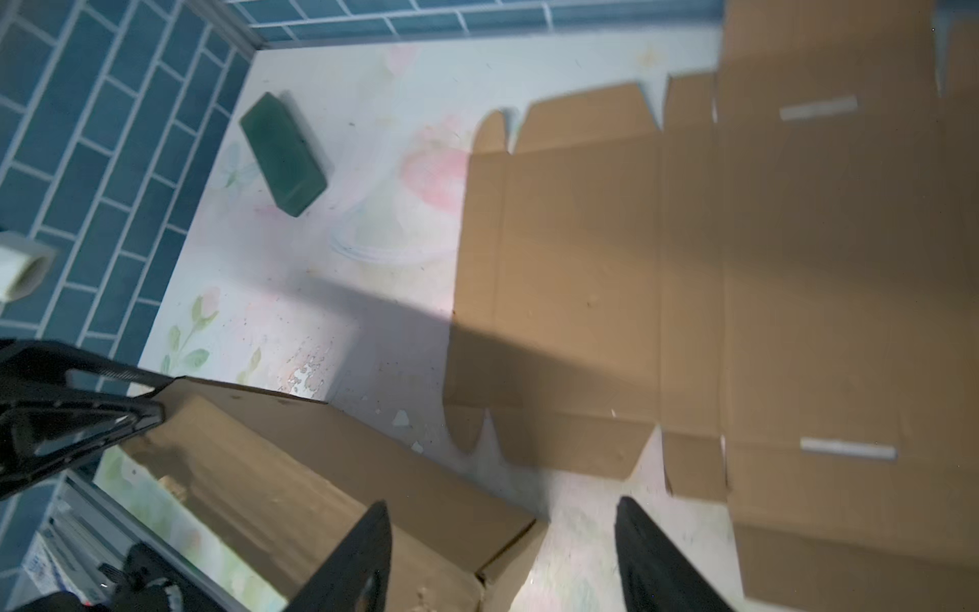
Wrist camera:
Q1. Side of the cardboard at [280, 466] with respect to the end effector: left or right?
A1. left

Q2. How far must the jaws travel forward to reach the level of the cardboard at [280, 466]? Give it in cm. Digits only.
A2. 9.1

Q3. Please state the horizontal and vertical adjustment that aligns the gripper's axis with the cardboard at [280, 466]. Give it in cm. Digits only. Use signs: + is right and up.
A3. (-13.1, -8.2)

